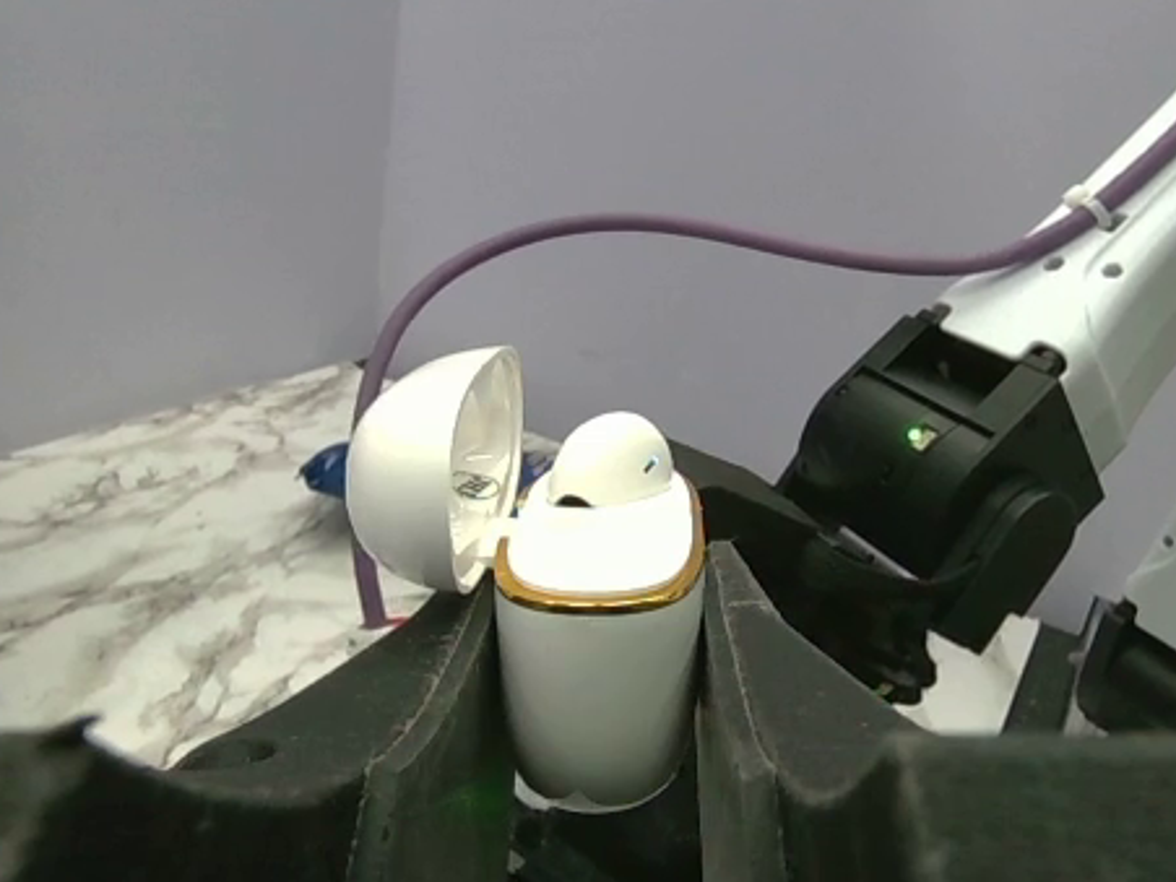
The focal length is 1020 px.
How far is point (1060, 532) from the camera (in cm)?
29.5
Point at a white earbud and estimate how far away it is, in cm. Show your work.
Location: (615, 456)
Edges: (553, 467), (669, 451)
Size in the image = √((669 − 553)² + (467 − 451)²) = 117 px
Physical size ≈ 1.5 cm
Distance from the camera = focal length × physical size ÷ size in the image = 1020 × 1.5 ÷ 117 = 13.1 cm
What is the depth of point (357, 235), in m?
1.012
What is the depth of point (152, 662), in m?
0.557
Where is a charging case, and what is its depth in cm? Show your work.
Location: (599, 594)
Edges: (425, 365), (686, 751)
Size in the image = √((686 − 425)² + (751 − 365)²) = 466 px
Physical size ≈ 5.2 cm
Distance from the camera = focal length × physical size ÷ size in the image = 1020 × 5.2 ÷ 466 = 11.4 cm
